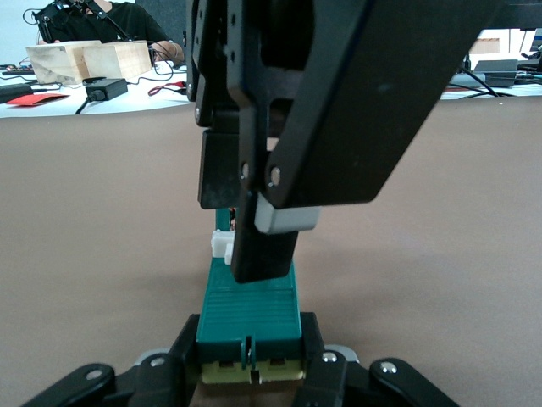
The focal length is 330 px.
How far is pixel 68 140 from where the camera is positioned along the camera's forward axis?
0.449 m

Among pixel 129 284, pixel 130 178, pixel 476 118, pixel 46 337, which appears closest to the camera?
pixel 46 337

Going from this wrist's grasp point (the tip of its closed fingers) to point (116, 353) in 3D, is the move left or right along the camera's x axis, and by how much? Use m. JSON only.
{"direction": "left", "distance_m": 0.065}

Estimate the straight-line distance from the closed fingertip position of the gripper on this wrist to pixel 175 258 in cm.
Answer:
8.2

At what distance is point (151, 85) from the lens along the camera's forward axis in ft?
2.696

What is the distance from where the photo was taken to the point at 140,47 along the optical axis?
1.024 metres

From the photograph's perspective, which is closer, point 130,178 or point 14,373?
point 14,373

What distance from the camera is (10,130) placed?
50.3 cm

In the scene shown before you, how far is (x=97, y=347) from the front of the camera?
159 mm

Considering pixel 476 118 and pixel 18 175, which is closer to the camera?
pixel 18 175

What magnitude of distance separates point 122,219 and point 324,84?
233 mm

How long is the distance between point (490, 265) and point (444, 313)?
0.186 feet

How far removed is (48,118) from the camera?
564mm

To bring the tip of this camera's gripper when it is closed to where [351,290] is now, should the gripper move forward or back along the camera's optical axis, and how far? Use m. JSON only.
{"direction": "forward", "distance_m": 0.022}

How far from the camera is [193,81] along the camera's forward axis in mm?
149

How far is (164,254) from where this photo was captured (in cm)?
22.1

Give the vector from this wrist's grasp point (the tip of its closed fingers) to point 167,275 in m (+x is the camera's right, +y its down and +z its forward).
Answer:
(-0.055, -0.020, 0.038)

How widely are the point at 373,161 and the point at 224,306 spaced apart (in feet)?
0.292

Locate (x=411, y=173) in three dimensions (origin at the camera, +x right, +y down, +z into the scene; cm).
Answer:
(13.4, -3.3, 31.8)

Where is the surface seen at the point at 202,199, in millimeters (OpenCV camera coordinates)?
(-36, -4, 165)

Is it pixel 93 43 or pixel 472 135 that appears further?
pixel 93 43

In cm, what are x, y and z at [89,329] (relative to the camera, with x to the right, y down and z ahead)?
(-9.5, 6.3, 16.9)

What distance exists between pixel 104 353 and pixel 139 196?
16.7cm

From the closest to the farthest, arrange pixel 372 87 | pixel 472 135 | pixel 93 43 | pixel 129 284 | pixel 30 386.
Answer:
pixel 372 87 < pixel 30 386 < pixel 129 284 < pixel 472 135 < pixel 93 43

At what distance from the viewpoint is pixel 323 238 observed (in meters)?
0.231

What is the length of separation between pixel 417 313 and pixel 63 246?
0.772 feet

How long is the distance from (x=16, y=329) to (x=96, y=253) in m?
0.064
